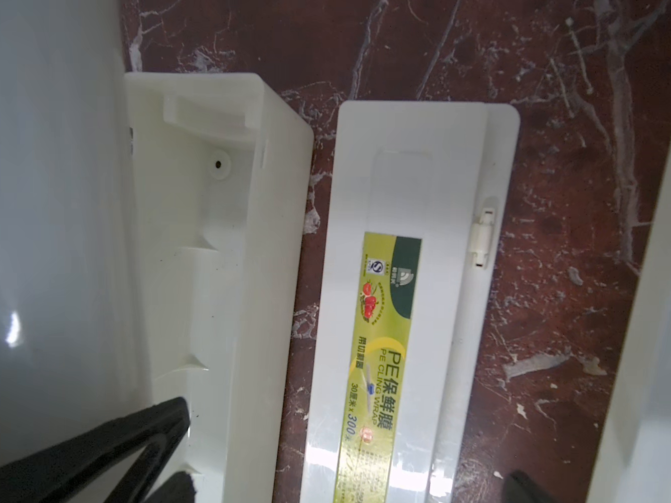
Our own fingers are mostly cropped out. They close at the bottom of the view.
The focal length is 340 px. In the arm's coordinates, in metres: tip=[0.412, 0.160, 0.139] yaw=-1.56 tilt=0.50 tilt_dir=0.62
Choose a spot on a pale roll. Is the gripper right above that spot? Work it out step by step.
Pale roll: pixel (23, 221)
Spot straight below the gripper: (399, 385)
Offset right in the picture ≈ -0.083 m
Offset up in the picture ≈ 0.069 m
Picture right, in the arm's axes = (cos(yaw), sin(yaw)) = (cos(-1.56), sin(-1.56)) = (0.011, -1.000)
Picture up, in the arm's axes = (-sin(yaw), cos(yaw)) = (1.000, 0.011)
Move = offset right · picture right + offset up · picture up = -0.083 · (0.011, -1.000) + 0.069 · (1.000, 0.011) = (0.068, 0.084) m
Goal = tip + move = (0.412, 0.160) + (0.068, 0.084) = (0.480, 0.244) m
Length of the move = √(0.068² + 0.084²) = 0.108 m
Lined up (within 0.02 m)? 0.108 ≥ 0.02, so no
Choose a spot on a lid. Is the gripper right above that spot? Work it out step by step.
Lid: pixel (397, 333)
Spot straight below the gripper: (399, 385)
Offset right in the picture ≈ -0.001 m
Offset up in the picture ≈ 0.027 m
Picture right, in the arm's axes = (cos(yaw), sin(yaw)) = (cos(-1.56), sin(-1.56)) = (0.011, -1.000)
Picture up, in the arm's axes = (-sin(yaw), cos(yaw)) = (1.000, 0.011)
Move = offset right · picture right + offset up · picture up = -0.001 · (0.011, -1.000) + 0.027 · (1.000, 0.011) = (0.027, 0.001) m
Goal = tip + move = (0.412, 0.160) + (0.027, 0.001) = (0.439, 0.161) m
Length of the move = √(0.027² + 0.001²) = 0.027 m
Lined up (within 0.02 m)? 0.027 ≥ 0.02, so no
